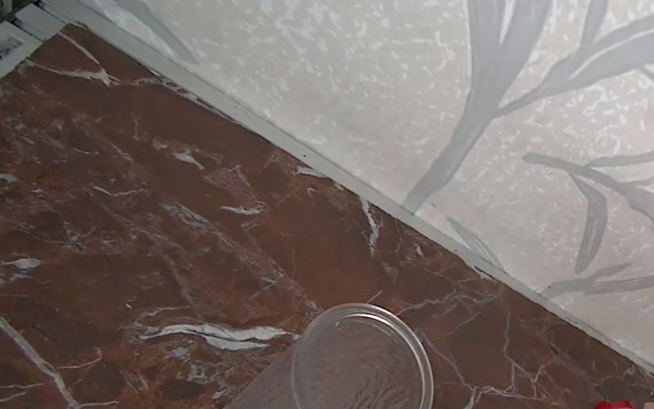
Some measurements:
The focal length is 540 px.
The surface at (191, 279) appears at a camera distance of 18.1 inches.
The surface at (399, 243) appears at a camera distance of 22.0 inches.
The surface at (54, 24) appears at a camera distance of 21.6 inches.
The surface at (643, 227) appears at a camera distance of 20.4 inches.
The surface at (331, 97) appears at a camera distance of 22.0 inches.
